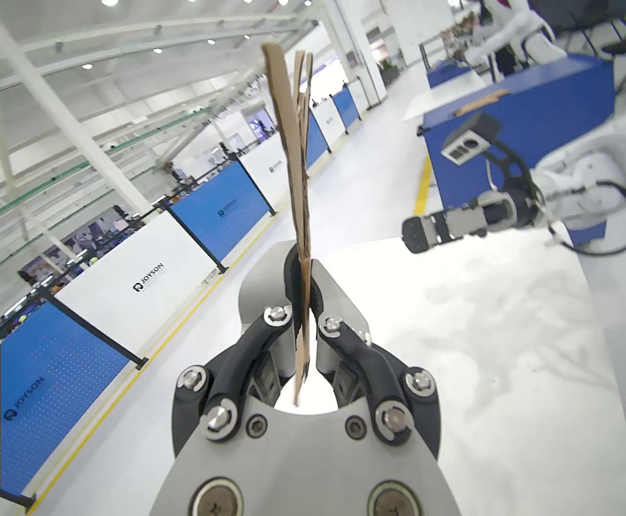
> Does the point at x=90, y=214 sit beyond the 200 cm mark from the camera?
Yes.
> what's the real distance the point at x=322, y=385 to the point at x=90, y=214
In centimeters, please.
534.0 cm.
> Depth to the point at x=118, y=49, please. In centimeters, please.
336.3 cm.
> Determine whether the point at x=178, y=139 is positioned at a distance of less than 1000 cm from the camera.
Yes.
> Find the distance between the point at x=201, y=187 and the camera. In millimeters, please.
3193 mm.
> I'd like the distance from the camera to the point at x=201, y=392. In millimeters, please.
70 mm.
